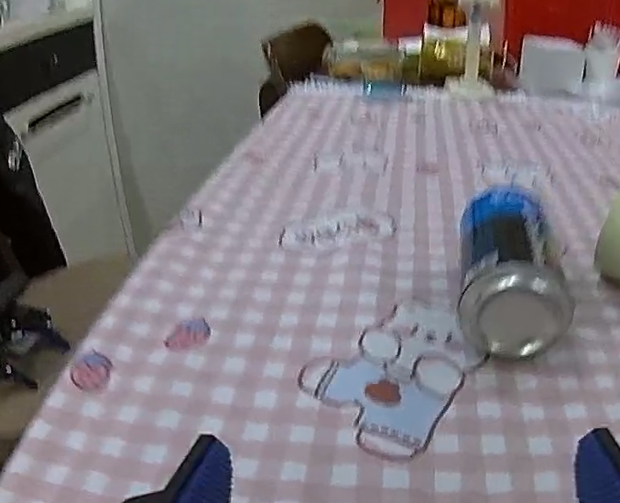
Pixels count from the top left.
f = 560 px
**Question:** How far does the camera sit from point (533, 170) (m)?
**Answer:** 0.590 m.

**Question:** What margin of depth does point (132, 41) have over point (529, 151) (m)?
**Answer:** 0.833 m.

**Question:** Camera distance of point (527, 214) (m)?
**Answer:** 0.343 m.

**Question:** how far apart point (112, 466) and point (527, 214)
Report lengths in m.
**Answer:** 0.287 m.

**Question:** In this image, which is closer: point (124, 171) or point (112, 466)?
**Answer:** Point (112, 466).

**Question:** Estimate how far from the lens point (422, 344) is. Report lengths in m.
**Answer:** 0.336 m.

